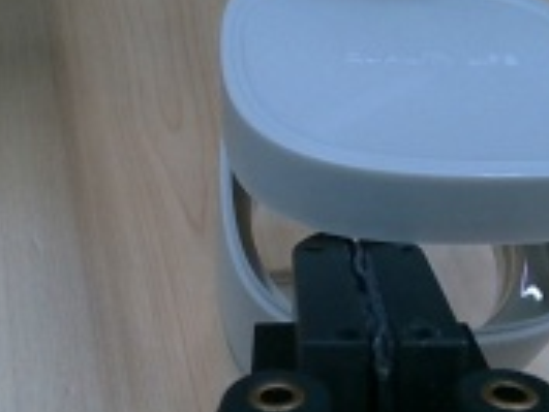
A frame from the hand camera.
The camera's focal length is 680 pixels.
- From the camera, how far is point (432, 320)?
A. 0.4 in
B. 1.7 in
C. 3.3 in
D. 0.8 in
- C
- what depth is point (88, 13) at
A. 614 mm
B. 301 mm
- B
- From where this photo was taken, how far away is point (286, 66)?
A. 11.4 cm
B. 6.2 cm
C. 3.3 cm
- A
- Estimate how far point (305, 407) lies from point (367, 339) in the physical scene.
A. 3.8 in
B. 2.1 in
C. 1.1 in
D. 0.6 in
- D
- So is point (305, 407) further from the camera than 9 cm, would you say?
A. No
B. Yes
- A
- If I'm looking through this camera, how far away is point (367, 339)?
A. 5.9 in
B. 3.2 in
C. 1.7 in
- B
